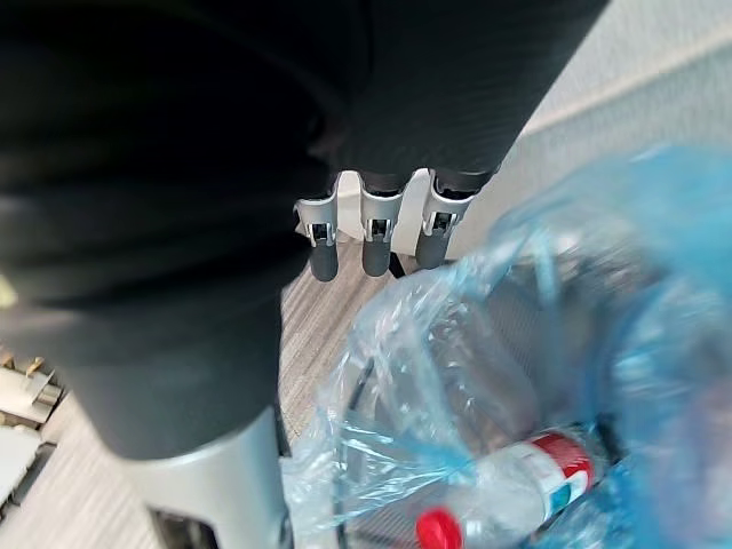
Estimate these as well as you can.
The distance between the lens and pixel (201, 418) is 6.3 cm.
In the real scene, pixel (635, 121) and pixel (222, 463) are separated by 23.0 cm, point to point.
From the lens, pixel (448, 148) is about 7.1 cm away.
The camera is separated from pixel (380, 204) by 13.9 cm.
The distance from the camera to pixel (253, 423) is 6.9 cm.
